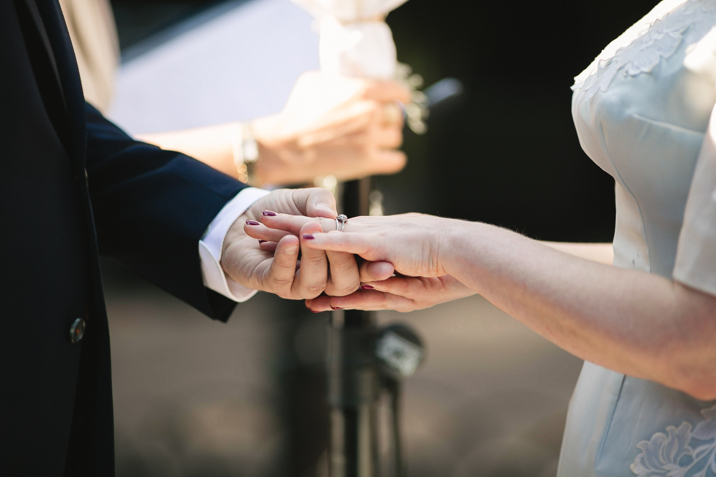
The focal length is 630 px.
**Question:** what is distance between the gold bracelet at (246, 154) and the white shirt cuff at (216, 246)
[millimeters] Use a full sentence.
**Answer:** Measured in 3D, the distance from the gold bracelet at (246, 154) to the white shirt cuff at (216, 246) is 211 millimeters.

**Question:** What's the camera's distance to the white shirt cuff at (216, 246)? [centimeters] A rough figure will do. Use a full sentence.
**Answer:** The depth of the white shirt cuff at (216, 246) is 53 centimeters.

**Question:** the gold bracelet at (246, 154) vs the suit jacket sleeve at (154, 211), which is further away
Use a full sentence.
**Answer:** Checking the gold bracelet at (246, 154) against the suit jacket sleeve at (154, 211), the farther from the camera turns out to be the gold bracelet.

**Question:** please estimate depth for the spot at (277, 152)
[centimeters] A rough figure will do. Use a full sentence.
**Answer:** The spot at (277, 152) has a depth from the camera of 73 centimeters.

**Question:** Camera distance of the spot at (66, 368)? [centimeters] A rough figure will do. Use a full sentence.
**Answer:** Looking through the camera, the spot at (66, 368) is about 43 centimeters away.

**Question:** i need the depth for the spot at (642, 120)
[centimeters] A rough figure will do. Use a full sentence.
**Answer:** The spot at (642, 120) sits 39 centimeters from the camera.

